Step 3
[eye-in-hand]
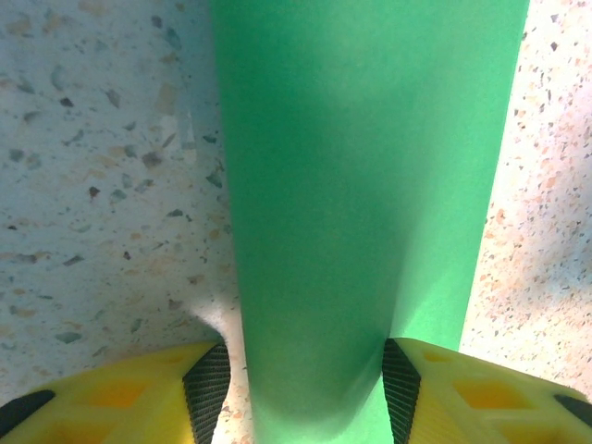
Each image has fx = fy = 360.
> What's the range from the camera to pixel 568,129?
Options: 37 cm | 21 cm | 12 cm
12 cm
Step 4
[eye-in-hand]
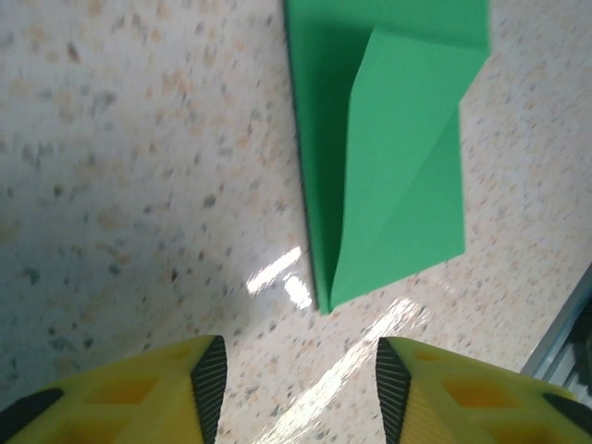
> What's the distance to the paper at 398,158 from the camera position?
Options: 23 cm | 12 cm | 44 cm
12 cm
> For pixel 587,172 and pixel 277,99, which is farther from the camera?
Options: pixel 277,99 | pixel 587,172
pixel 587,172
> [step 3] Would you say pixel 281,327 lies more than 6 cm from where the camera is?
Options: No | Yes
Yes
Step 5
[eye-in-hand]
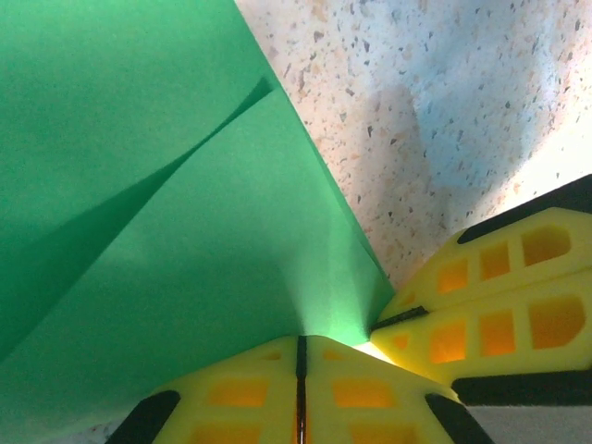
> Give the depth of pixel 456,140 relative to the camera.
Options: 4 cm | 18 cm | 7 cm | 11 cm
11 cm
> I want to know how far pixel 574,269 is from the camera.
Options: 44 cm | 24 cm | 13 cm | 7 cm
7 cm
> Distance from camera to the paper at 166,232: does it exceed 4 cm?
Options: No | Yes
Yes
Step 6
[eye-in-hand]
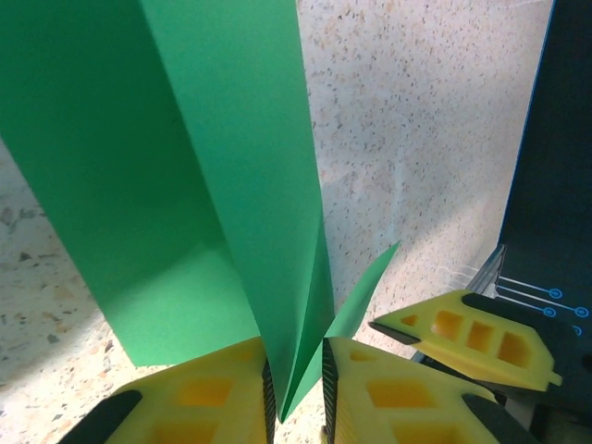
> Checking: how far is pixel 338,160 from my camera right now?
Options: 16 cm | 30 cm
16 cm
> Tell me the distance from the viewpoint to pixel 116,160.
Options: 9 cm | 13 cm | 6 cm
9 cm
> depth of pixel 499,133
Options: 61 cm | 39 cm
39 cm
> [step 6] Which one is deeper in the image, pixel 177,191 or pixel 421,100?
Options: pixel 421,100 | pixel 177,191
pixel 421,100
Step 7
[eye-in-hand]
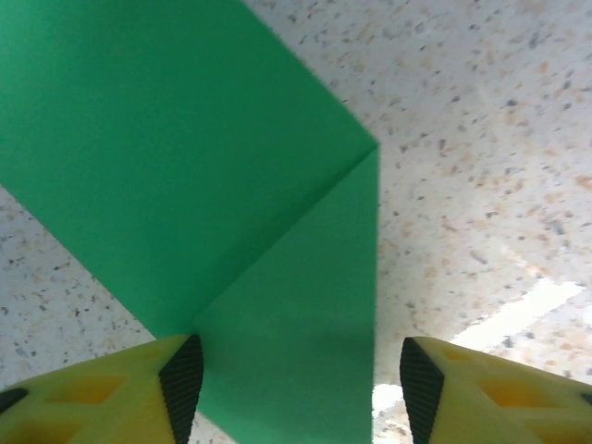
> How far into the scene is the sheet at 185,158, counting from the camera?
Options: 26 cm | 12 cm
12 cm
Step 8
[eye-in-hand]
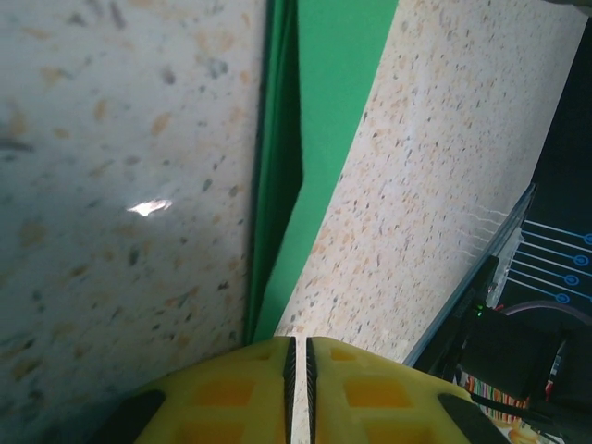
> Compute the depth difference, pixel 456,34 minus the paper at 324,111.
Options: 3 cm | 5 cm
5 cm
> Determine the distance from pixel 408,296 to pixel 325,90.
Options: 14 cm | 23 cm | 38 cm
14 cm
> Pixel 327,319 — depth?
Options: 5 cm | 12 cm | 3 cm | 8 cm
12 cm
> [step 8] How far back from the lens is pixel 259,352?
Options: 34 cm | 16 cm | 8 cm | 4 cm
8 cm
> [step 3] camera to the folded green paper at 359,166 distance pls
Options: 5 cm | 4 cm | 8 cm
8 cm
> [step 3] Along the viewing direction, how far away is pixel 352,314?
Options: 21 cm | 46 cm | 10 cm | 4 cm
10 cm
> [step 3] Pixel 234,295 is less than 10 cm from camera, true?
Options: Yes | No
Yes
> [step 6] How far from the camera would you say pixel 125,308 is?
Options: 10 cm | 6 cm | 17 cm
10 cm
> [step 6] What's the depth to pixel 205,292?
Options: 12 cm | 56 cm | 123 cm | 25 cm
12 cm
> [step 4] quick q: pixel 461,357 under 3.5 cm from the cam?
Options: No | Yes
No
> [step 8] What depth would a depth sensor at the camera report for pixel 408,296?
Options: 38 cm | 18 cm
18 cm
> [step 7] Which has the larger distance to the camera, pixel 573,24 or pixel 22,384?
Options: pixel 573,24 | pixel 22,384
pixel 573,24
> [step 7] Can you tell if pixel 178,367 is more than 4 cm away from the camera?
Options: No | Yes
Yes
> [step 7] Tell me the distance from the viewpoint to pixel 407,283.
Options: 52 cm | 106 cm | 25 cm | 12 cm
12 cm
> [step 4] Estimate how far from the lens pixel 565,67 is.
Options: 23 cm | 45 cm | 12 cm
23 cm
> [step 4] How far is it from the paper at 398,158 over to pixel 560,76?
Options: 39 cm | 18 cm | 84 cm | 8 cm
18 cm
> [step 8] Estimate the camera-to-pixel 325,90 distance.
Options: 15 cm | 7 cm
7 cm
